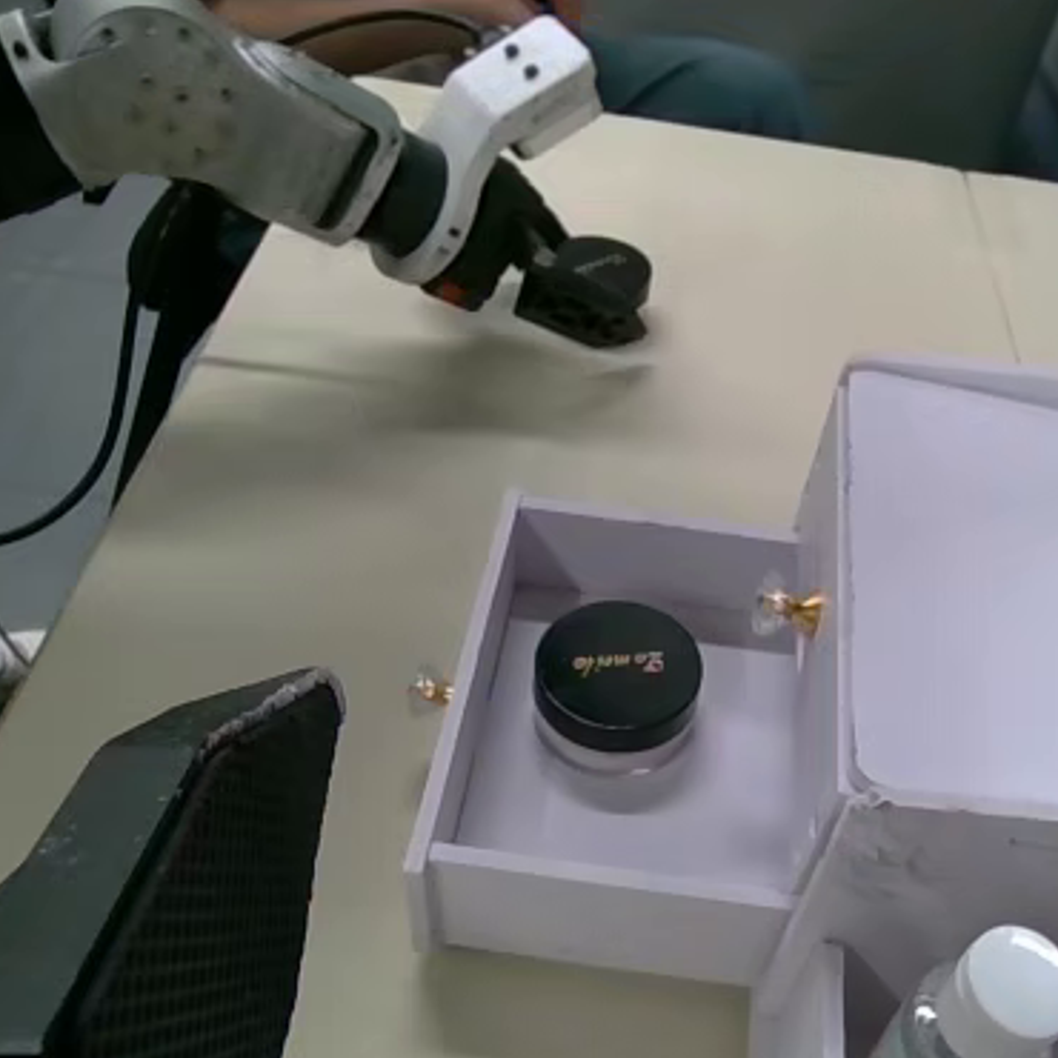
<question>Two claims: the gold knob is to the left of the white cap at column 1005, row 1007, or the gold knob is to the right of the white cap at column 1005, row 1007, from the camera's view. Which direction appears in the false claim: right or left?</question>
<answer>right</answer>
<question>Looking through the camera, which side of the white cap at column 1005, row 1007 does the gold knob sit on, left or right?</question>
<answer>left</answer>
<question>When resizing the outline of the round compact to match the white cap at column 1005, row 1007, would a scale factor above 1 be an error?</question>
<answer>yes</answer>
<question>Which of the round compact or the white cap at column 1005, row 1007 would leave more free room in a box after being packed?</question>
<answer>the white cap</answer>
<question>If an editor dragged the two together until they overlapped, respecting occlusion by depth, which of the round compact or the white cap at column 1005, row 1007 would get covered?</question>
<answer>the round compact</answer>
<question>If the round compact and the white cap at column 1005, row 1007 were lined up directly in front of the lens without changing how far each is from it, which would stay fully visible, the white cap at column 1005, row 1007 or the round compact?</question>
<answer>the white cap</answer>
